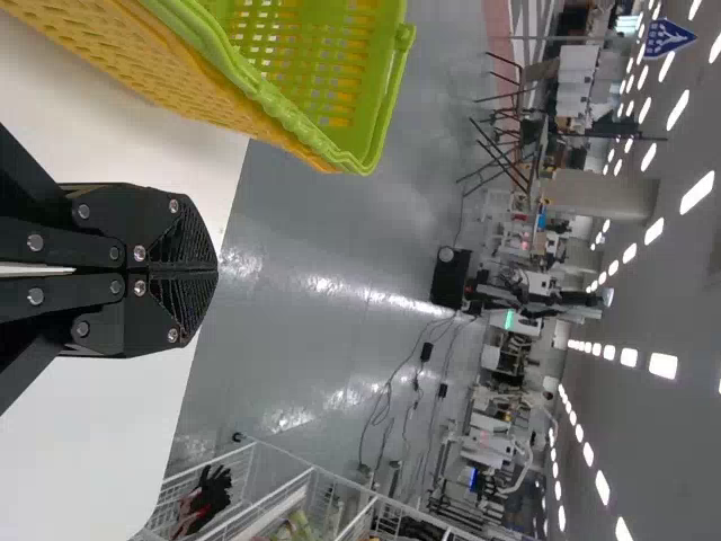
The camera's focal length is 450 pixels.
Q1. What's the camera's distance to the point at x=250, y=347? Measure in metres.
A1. 1.861 metres.

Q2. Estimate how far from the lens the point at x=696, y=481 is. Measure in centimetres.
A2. 418.8 centimetres.

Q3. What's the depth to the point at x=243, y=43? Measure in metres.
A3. 0.426 metres.

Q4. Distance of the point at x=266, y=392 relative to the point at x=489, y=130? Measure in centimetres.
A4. 454.8 centimetres.

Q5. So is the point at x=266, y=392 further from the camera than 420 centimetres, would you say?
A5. No.

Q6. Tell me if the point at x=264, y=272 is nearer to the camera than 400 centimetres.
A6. Yes.

